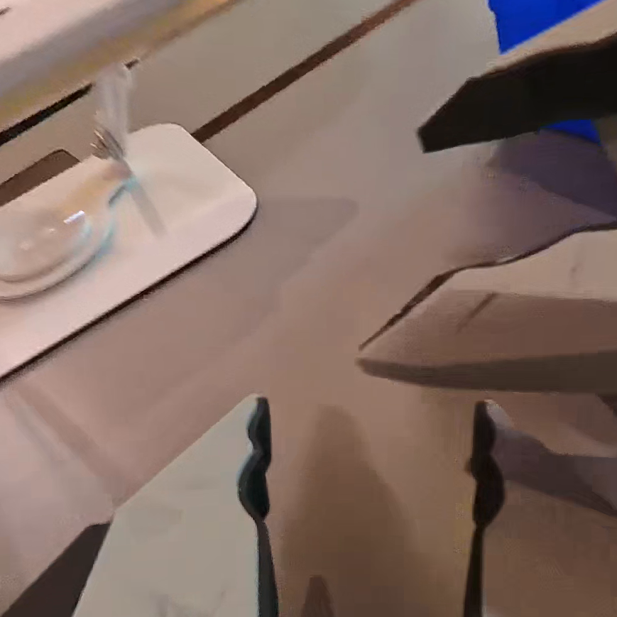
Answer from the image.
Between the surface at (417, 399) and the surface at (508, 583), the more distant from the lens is the surface at (417, 399).
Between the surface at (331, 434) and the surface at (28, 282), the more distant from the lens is the surface at (28, 282).
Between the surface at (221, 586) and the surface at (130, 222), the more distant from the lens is the surface at (130, 222).
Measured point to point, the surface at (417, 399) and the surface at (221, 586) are 0.146 m apart.
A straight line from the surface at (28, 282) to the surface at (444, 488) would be 0.265 m long.
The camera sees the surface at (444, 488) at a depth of 0.179 m.
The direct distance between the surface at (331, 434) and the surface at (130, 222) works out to 0.210 m.
